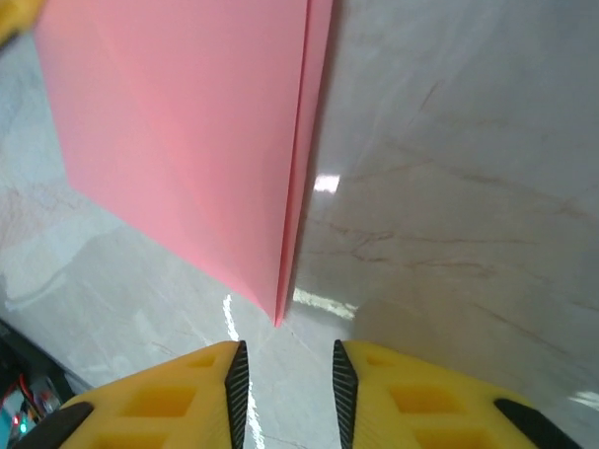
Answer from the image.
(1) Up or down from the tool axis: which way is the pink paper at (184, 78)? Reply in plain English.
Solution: In the gripper's own frame, pointing straight at the pink paper at (184, 78) requires the gripper to move up.
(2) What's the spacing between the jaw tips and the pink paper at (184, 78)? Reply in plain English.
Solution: The distance separating the pink paper at (184, 78) from the fingertips is 7.0 centimeters.
